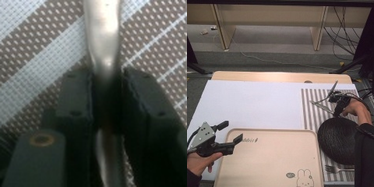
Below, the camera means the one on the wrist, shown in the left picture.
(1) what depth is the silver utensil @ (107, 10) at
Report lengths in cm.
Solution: 7.9
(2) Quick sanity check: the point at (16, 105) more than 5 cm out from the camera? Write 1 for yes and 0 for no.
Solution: 1
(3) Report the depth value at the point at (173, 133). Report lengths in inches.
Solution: 2.8
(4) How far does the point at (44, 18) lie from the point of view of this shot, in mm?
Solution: 100
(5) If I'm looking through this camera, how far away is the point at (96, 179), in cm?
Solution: 9.4
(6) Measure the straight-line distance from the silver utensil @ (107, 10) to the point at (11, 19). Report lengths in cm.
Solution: 3.7
